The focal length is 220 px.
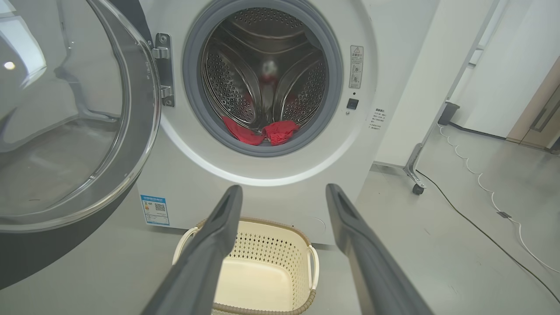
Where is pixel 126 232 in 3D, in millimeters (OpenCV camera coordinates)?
(-424, 204, 584)

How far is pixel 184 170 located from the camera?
49.9cm

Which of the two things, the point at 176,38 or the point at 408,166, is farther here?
the point at 408,166

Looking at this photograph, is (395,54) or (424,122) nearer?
(395,54)

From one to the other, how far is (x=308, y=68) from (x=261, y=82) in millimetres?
162

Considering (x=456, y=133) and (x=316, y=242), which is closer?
(x=316, y=242)

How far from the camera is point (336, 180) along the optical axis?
52.0 centimetres

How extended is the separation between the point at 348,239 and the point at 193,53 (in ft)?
1.432

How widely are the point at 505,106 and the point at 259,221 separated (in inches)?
134.54

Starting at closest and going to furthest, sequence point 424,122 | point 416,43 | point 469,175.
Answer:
1. point 416,43
2. point 424,122
3. point 469,175

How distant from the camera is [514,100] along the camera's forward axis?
2.347 metres

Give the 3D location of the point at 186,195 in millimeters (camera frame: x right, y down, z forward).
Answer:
(-233, 92, 535)

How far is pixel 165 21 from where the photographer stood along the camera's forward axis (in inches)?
14.45

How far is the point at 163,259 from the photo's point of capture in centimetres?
53.9

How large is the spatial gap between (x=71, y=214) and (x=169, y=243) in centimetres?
43.5

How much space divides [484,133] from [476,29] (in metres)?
2.573

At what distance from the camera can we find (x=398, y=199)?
1016mm

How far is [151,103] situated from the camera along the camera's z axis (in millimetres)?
295

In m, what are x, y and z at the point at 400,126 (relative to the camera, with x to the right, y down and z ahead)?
(0.615, -0.165, 1.072)

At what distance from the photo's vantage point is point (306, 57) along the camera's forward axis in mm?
670

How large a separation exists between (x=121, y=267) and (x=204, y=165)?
31.6 cm

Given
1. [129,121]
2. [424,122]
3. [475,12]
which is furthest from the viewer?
[424,122]

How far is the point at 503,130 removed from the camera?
2548mm
